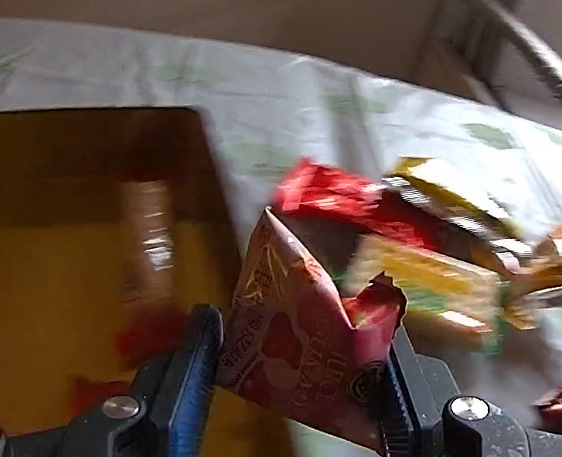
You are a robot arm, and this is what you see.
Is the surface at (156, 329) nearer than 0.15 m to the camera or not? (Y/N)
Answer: N
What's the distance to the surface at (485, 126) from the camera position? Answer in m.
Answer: roughly 0.476 m
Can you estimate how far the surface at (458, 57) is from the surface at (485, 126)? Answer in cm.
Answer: roughly 84.9 cm
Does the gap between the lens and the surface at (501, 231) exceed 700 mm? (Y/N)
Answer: N
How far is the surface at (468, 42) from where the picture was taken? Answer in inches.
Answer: roughly 47.0 in
